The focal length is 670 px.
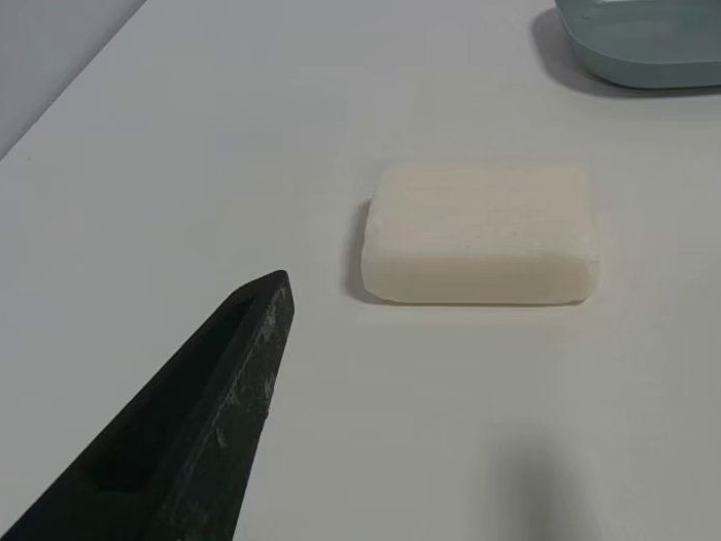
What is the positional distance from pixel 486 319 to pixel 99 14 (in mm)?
354

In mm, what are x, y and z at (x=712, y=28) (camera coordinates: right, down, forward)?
(214, -149, 383)

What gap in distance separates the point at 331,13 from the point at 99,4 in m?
0.144

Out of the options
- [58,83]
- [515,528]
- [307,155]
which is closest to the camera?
[515,528]

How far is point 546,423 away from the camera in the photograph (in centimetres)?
20.0

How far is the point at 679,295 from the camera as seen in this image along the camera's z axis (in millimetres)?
231

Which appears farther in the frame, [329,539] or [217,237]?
[217,237]

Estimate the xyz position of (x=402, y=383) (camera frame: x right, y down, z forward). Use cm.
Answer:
(1.4, 3.8, 22.1)

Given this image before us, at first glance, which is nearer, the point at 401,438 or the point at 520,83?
the point at 401,438

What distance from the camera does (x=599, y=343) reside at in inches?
8.67

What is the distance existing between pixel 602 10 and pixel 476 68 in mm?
98

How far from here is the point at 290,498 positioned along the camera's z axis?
0.645 ft

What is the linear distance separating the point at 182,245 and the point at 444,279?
11.8 cm

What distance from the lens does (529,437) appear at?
198 mm

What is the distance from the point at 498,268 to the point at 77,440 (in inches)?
5.80

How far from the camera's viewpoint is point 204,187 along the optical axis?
0.326m

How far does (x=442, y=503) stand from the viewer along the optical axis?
186mm

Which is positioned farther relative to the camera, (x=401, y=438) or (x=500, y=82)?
(x=500, y=82)

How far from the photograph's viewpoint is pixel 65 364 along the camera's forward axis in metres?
0.252

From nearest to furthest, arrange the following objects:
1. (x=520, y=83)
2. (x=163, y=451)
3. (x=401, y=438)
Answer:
(x=163, y=451), (x=401, y=438), (x=520, y=83)

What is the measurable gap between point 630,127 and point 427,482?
0.218 meters

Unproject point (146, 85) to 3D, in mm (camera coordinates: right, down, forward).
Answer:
(-119, -105, 412)

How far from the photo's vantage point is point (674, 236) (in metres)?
0.255
